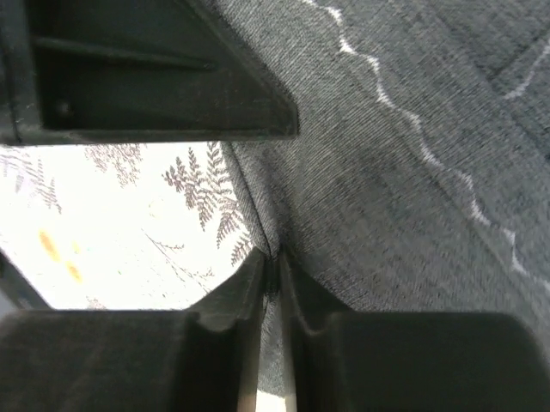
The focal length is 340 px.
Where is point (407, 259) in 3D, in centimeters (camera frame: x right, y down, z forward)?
(5.1, 1.9, 12.9)

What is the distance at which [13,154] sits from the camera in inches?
11.50

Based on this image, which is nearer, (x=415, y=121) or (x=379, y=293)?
(x=415, y=121)

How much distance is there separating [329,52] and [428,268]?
86mm

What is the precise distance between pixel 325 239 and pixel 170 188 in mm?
97

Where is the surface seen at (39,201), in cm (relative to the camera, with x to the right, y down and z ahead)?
(-21.3, -0.8, 30.1)

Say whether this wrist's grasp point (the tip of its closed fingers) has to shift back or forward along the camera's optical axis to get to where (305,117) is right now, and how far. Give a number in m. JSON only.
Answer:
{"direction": "back", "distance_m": 0.022}

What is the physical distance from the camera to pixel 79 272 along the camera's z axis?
31.1cm

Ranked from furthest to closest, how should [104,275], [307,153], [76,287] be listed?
[76,287] → [104,275] → [307,153]

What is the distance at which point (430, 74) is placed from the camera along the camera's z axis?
4.01 inches

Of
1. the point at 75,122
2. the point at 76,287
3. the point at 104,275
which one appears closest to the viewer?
the point at 75,122

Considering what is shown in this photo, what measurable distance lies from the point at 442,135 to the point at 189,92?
0.081 meters

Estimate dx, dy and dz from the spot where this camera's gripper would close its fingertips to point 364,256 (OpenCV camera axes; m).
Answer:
(0.038, 0.000, -0.011)

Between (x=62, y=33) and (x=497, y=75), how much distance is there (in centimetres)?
12.1

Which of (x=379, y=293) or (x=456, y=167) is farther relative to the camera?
(x=379, y=293)

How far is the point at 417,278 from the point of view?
0.130 metres

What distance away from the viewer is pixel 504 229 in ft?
0.355

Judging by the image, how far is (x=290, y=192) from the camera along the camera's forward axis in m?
0.143

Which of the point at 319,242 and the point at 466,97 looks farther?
the point at 319,242

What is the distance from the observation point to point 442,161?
0.110m

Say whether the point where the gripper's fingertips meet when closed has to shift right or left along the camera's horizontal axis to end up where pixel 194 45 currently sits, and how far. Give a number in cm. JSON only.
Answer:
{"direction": "left", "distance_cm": 2.4}

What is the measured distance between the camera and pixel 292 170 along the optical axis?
0.455ft

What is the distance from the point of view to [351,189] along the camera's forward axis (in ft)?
0.425

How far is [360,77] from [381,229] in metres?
0.056

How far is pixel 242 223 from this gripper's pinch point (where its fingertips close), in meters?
0.029

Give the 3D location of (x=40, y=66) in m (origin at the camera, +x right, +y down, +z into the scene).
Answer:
(-0.058, -0.035, 0.082)

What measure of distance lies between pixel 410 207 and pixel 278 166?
0.178 feet
